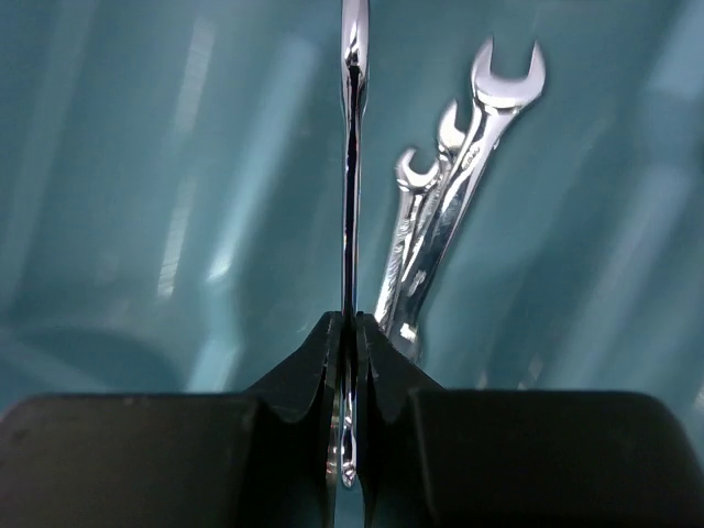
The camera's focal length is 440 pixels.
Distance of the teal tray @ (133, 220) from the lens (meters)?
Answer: 0.220 m.
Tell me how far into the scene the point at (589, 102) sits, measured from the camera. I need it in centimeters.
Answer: 18.3 cm.
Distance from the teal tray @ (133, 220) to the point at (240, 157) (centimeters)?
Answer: 6.4 cm.
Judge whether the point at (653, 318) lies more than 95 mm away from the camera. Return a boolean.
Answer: True
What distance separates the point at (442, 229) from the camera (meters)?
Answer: 0.202 m.
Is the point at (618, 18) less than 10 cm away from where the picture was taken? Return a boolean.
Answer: False
